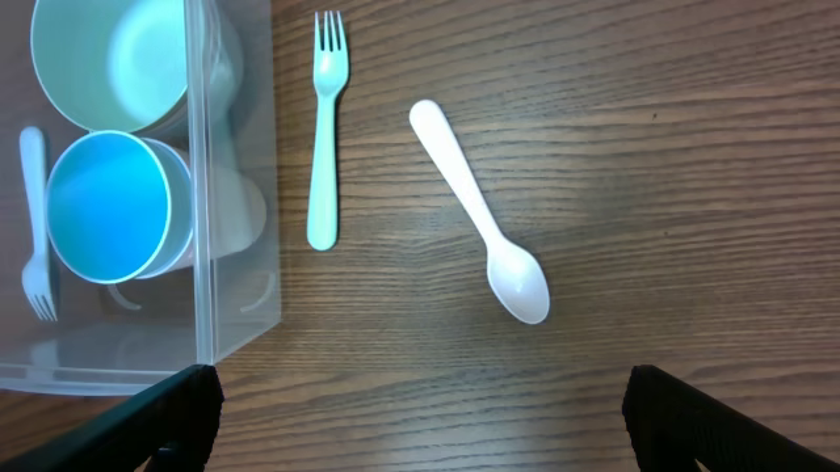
Q: Would the container located at column 138, row 328 have to move rightward in the picture to reach its centre?
A: yes
Q: Would the part of the container located at column 138, row 328 survive a crop that discards the left half of the image?
A: no
